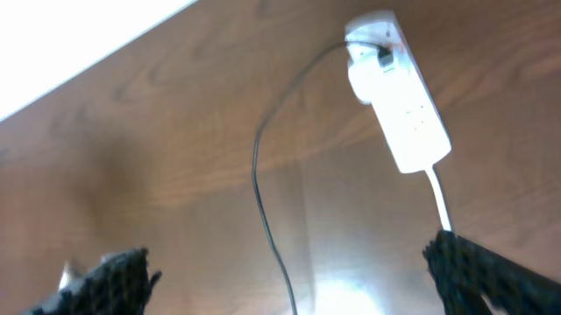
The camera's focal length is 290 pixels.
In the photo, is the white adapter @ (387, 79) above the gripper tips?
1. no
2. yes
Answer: 2. yes
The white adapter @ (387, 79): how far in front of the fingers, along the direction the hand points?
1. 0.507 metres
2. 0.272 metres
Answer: 2. 0.272 metres
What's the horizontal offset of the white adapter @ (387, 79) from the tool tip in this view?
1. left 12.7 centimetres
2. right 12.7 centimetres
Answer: 2. right 12.7 centimetres
